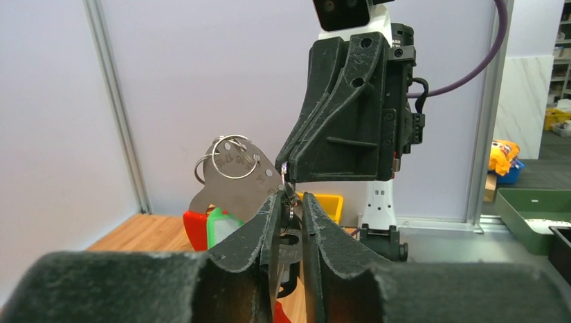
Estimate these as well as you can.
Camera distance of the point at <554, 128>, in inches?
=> roughly 161.3 in
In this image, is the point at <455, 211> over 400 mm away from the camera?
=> yes
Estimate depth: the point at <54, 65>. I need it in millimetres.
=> roughly 749 mm
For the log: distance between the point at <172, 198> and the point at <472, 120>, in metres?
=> roughly 0.917 m
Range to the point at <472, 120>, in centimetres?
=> roughly 70.5 cm
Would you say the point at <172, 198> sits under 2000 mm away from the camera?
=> yes
